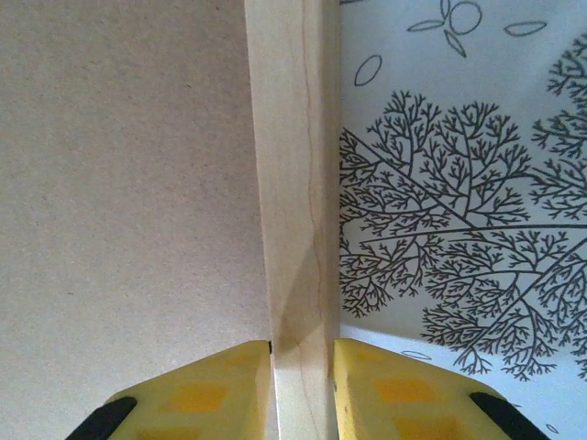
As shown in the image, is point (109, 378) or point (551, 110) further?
point (109, 378)

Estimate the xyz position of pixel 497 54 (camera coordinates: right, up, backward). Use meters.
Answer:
(0.039, 0.032, -0.069)

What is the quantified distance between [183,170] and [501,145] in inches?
3.12

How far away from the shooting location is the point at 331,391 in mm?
97

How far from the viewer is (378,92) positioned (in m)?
0.078

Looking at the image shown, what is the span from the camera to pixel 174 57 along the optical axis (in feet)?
0.293

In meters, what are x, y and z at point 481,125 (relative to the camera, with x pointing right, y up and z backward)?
(0.039, 0.020, -0.074)

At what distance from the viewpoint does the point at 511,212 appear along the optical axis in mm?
78

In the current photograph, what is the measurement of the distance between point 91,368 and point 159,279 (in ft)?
0.209

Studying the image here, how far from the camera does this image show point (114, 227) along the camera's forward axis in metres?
0.118

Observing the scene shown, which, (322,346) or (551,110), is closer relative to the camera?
(551,110)

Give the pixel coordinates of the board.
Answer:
(128, 183)

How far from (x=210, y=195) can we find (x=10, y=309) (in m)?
0.120

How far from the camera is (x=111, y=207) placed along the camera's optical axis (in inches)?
4.52

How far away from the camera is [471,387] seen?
0.065m

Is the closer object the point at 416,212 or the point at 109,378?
the point at 416,212

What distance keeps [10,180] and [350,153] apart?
0.121 m

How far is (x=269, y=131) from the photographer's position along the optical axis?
0.080 metres
